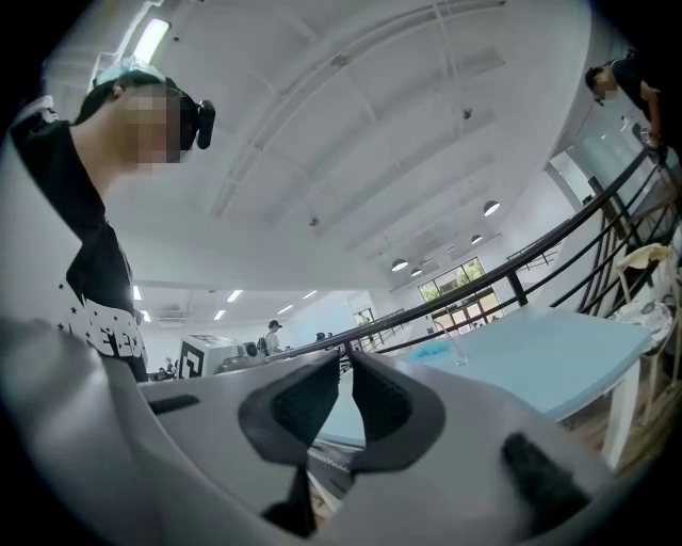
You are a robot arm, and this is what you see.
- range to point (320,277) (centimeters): 424.3
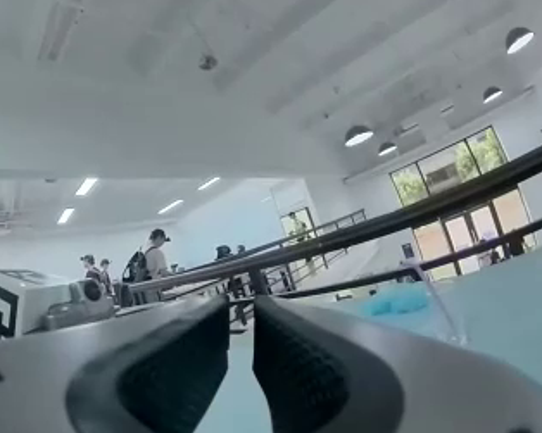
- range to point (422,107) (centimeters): 599.0
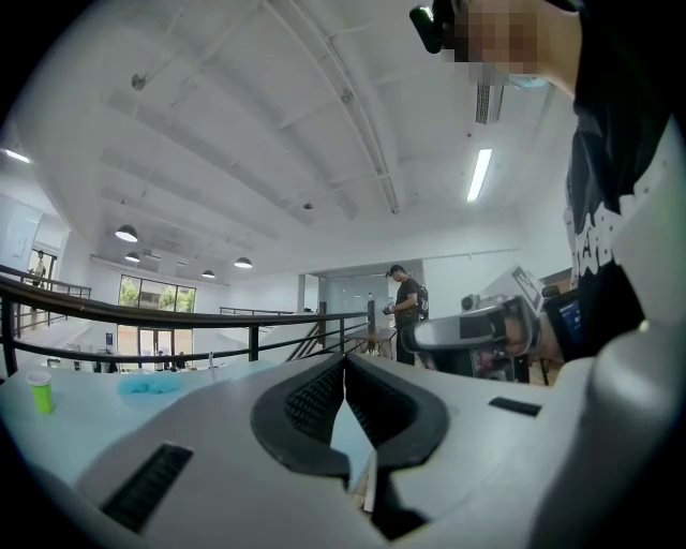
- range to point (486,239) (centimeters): 305.0
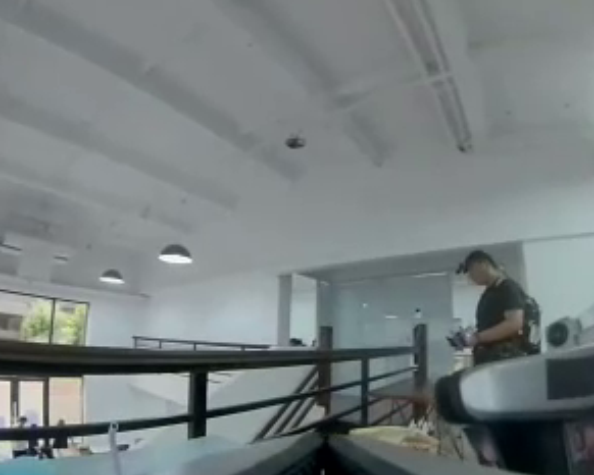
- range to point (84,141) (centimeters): 407.3
